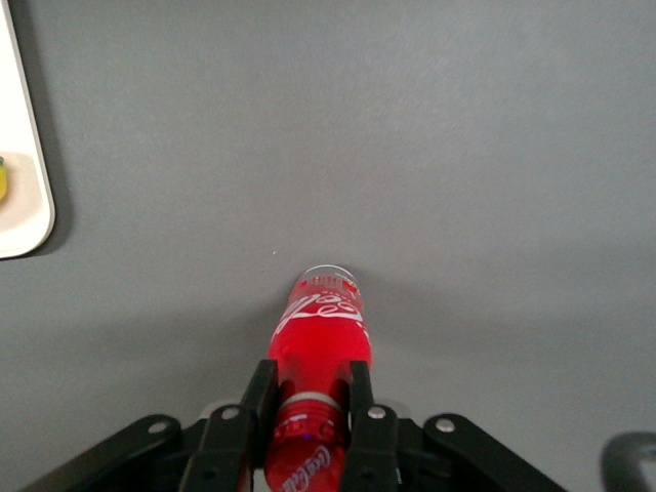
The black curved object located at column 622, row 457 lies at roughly 13.0 inches from the camera.
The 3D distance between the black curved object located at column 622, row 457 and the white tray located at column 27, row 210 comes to 20.1 inches.
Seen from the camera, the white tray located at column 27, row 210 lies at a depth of 11.2 inches.
